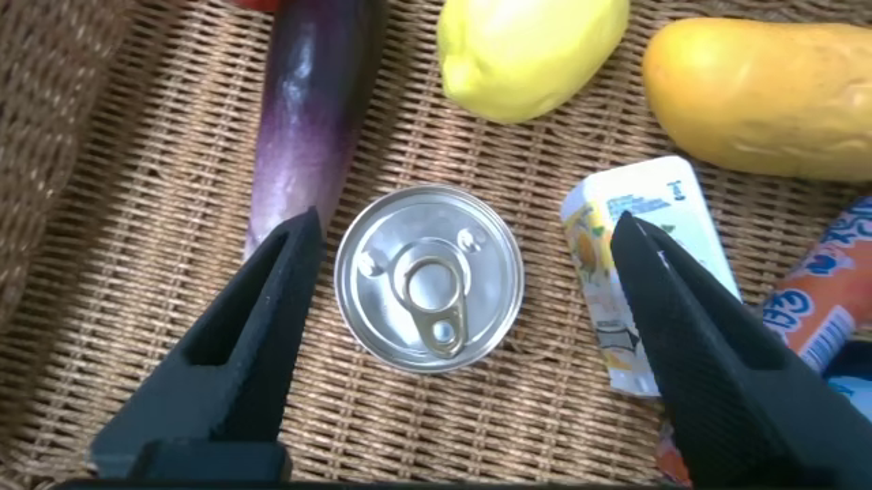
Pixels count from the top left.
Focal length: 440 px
### I want a half-size crop that includes the juice pouch. Which half do I discard, right or left?
left

### If a marble started at the juice pouch and rolled straight toward the right edge of the photo, would it cross the photo's centre line?
no

### Sweeping sideways from the photo's centre, which direction gets you to the yellow fruit @ (770,95) before you hit the edge, left or right?
right

